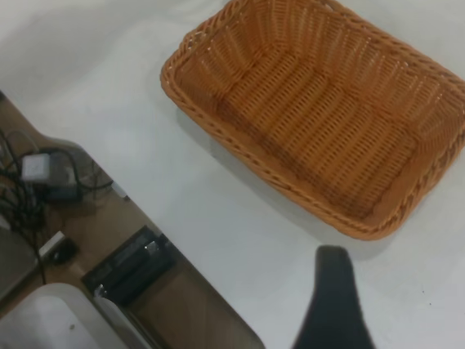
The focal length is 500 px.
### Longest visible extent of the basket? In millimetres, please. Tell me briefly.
Looks like 297 mm.

